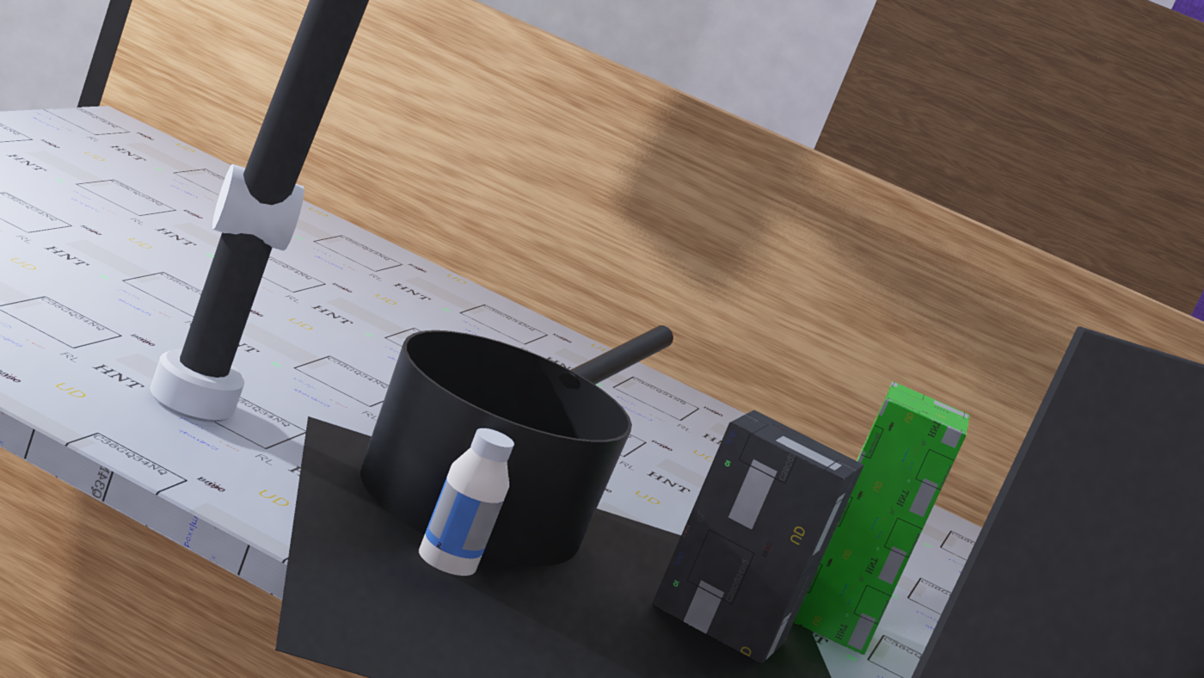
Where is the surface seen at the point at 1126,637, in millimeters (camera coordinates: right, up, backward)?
(356, -203, -1296)

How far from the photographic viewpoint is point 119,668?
2487 mm

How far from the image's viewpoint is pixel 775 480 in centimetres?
149.1

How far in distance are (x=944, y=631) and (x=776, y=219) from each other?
0.928 metres

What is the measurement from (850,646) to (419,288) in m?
0.739

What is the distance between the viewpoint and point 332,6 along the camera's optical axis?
4.629 feet

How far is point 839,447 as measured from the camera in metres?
2.130

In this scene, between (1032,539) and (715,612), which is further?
(715,612)

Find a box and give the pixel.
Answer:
(757, 534)

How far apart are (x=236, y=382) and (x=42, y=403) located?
16.3cm

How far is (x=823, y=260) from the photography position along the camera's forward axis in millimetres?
2105

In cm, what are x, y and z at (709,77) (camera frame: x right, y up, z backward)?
(27.1, 65.8, -479.4)

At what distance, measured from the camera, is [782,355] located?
7.008 ft

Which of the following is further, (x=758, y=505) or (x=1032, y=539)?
(x=758, y=505)

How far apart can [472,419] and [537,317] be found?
0.739 metres

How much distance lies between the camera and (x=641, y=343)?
1744 mm

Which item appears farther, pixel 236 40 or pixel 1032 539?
pixel 236 40

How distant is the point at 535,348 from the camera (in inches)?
82.33
